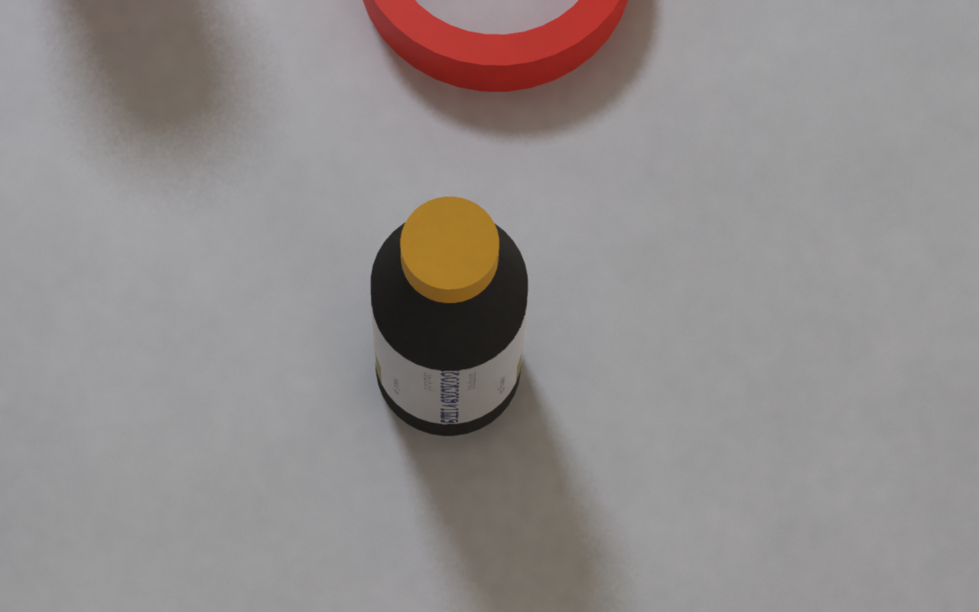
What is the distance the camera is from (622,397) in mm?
1029

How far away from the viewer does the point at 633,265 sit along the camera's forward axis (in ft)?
3.427

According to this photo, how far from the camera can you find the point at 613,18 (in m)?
1.059

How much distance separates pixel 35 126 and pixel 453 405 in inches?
7.45

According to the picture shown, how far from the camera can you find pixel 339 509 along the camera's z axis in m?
1.015

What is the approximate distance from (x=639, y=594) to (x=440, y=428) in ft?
0.286

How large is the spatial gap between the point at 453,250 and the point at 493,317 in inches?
1.31

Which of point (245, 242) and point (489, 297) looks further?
point (245, 242)

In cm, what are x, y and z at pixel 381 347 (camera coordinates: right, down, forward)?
(-3.5, 1.3, 97.1)

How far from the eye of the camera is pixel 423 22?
1046 millimetres

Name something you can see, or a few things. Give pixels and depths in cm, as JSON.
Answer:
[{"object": "bottle", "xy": [448, 317], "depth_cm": 92.7}]

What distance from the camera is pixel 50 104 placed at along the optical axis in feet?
3.477

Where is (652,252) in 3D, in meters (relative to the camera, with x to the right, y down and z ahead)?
(0.057, -0.019, 1.046)

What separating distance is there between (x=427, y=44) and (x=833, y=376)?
181mm

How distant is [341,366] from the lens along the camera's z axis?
1.031 meters

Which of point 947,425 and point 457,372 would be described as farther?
point 947,425

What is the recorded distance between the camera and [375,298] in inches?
37.16
